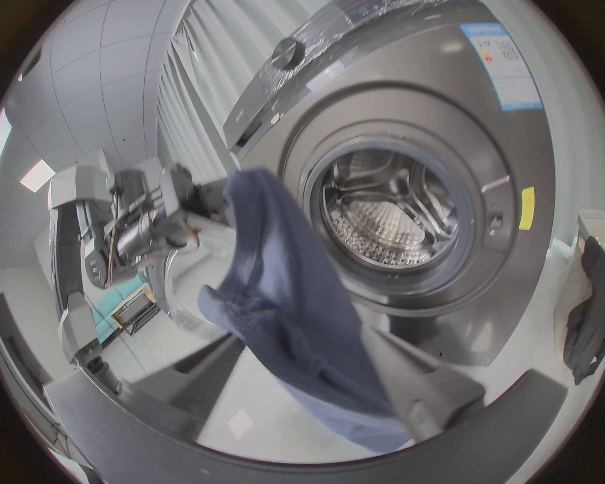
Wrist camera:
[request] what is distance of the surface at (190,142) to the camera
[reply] 152.0 cm
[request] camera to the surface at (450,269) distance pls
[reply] 21.4 cm
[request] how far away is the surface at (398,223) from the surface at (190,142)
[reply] 224.9 cm
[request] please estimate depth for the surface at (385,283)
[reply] 34.3 cm
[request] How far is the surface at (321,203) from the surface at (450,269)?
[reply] 31.1 cm
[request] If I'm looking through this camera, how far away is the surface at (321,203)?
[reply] 40.5 cm
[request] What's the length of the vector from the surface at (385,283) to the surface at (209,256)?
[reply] 41.2 cm
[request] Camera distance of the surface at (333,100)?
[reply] 19.4 cm
